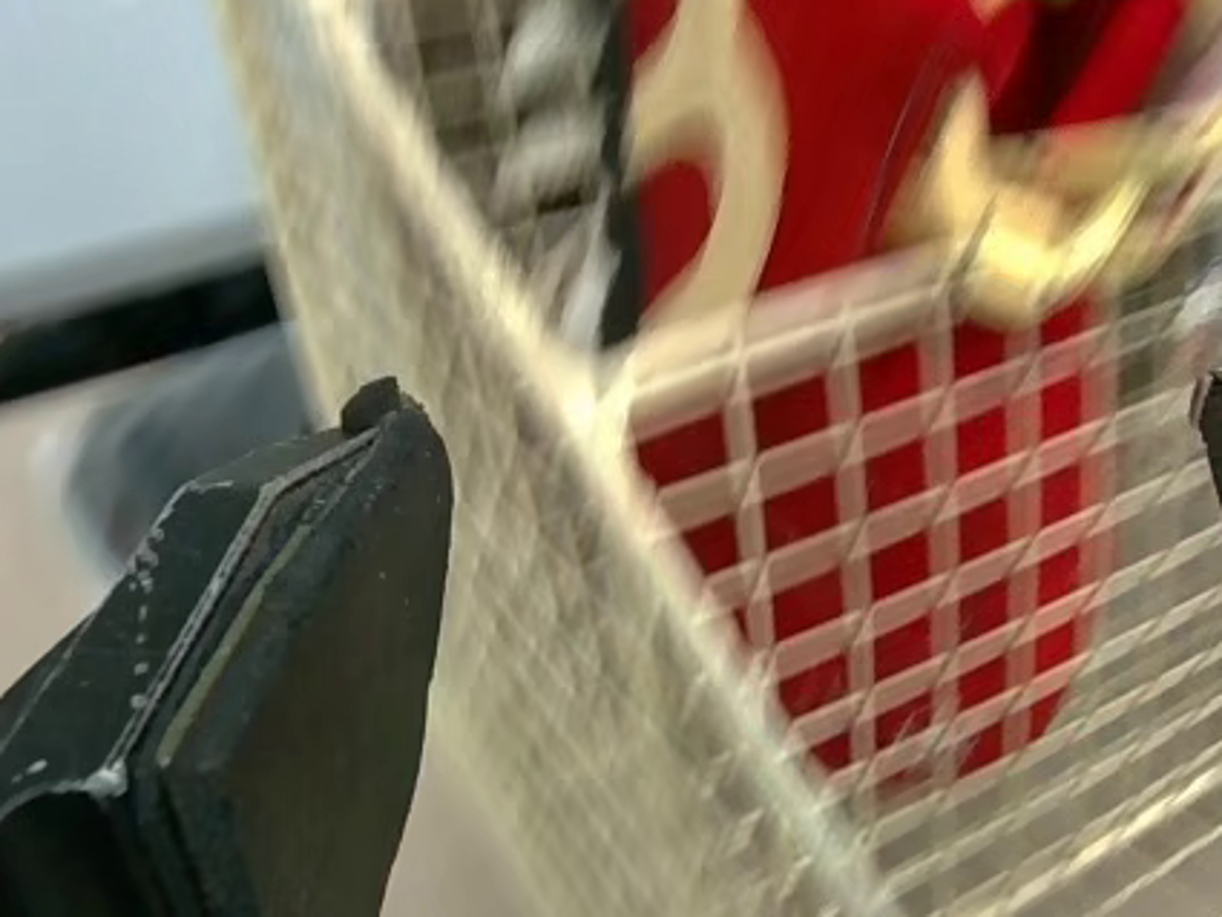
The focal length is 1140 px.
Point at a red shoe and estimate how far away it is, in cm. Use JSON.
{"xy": [846, 12], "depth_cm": 10.7}
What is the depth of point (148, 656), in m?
0.06
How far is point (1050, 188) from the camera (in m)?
0.11
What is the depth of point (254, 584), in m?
0.07
